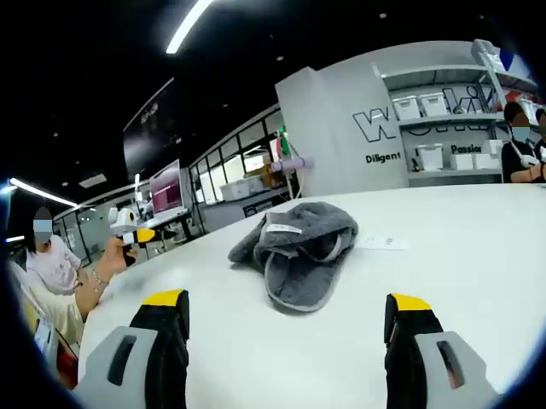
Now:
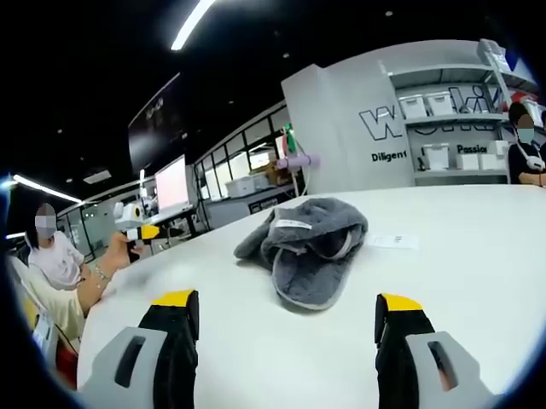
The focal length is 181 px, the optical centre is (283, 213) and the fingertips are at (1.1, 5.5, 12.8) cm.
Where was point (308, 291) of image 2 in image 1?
[300, 293]
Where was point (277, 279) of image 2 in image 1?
[269, 282]
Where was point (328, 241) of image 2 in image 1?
[319, 244]
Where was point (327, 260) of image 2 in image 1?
[318, 263]
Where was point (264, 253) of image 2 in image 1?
[256, 257]
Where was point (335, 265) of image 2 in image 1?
[326, 267]
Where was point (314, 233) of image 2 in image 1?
[304, 237]
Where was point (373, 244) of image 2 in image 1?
[364, 246]
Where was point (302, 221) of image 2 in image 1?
[293, 226]
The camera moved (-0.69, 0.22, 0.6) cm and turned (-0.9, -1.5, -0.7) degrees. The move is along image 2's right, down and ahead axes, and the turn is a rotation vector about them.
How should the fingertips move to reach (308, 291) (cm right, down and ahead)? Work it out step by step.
In image 1: (300, 293)
Lens distortion: small
Corrected for the turn = (300, 293) rotated by (0.9, 1.5, 0.7) degrees = (304, 290)
Parallax in x = 304 - 308 = -4 px, too small to triangulate
Depth by eye ≈ 22.2 cm
Right of the camera ≈ 3.4 cm
Down from the camera ≈ 10.4 cm
From the fingertips = (right, down, depth) - fingertips = (3.4, 10.4, 22.2) - (1.1, 5.5, 12.8) = (2.3, 4.9, 9.4) cm
Would closing now pinch that exact spot? no
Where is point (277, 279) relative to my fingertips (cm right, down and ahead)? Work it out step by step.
In image 1: (269, 282)
Lens distortion: small
Corrected for the turn = (269, 282) rotated by (0.9, 1.5, 0.7) degrees = (273, 279)
Parallax in x = 273 - 277 = -4 px, too small to triangulate
Depth by eye ≈ 24.7 cm
Right of the camera ≈ -0.8 cm
Down from the camera ≈ 9.6 cm
From the fingertips = (right, down, depth) - fingertips = (-0.8, 9.6, 24.7) - (1.1, 5.5, 12.8) = (-1.9, 4.1, 11.9) cm
Would closing now pinch that exact spot? no
